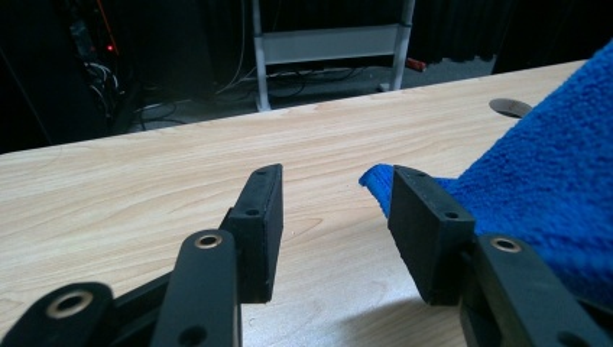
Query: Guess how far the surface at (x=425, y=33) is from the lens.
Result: 201 cm
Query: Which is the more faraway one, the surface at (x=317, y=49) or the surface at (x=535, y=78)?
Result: the surface at (x=317, y=49)
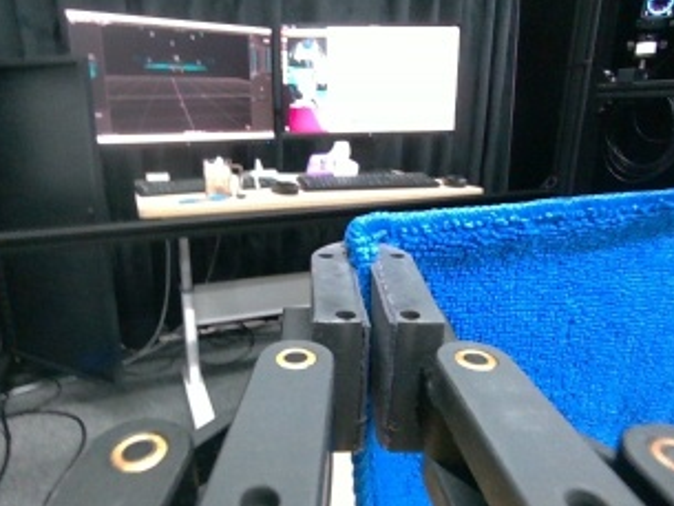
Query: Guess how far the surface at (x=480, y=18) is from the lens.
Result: 215 cm
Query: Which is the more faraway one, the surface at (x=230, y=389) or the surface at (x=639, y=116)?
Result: the surface at (x=230, y=389)
